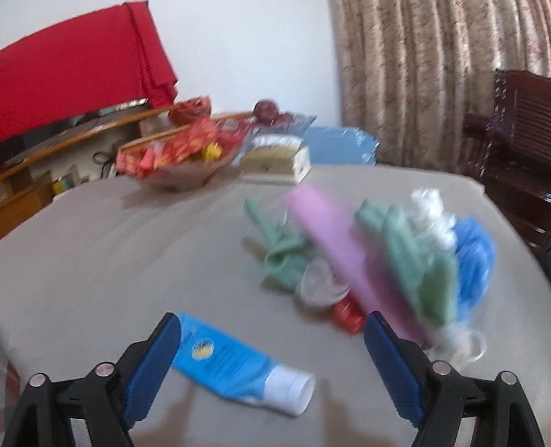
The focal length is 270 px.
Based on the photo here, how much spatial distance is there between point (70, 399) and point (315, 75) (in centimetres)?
255.6

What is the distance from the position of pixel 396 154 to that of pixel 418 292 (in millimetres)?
2238

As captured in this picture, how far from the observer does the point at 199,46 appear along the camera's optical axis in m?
1.452

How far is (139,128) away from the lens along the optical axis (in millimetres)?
1157

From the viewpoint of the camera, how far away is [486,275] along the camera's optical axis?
0.155m

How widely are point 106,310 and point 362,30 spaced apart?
2625 mm

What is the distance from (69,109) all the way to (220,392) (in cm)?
143.3

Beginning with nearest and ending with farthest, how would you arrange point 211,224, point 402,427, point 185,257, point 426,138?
point 402,427 → point 185,257 → point 211,224 → point 426,138

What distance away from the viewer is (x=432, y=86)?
1.560m

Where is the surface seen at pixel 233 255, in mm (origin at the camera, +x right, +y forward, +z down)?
(-48, 299, 36)

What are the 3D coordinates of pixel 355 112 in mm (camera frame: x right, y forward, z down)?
(761, 2295, -1075)

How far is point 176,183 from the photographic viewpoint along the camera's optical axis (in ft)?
1.544

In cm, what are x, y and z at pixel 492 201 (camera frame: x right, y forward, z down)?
(100.3, 91.5, -12.3)

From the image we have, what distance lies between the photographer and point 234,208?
1.358 ft

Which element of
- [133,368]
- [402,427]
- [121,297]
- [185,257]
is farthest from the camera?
[185,257]

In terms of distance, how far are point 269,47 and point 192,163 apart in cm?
186.3

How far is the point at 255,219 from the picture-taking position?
277mm

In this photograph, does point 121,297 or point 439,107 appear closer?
point 121,297

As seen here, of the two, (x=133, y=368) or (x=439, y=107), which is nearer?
(x=133, y=368)

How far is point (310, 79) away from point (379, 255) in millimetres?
2348

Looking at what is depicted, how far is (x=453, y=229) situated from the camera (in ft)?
0.634

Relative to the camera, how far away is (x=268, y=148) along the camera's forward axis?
1.610ft

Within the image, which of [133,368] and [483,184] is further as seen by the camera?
[483,184]
